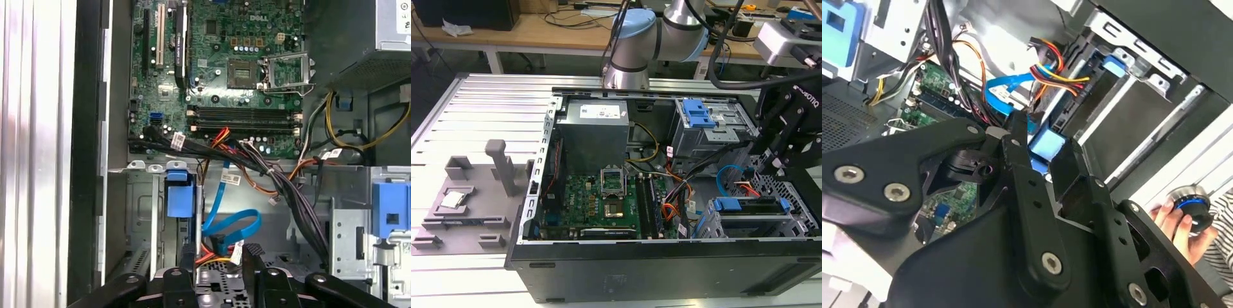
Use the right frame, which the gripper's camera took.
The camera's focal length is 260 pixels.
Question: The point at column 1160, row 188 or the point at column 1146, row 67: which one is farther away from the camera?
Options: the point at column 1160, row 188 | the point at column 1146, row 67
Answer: the point at column 1160, row 188

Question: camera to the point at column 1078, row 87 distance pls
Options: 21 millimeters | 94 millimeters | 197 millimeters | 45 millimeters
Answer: 197 millimeters

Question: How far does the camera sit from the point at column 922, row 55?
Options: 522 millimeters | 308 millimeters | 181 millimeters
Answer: 308 millimeters

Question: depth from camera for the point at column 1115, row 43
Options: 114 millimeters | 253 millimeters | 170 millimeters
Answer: 170 millimeters

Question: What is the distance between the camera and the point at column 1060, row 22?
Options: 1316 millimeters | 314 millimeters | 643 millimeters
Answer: 314 millimeters

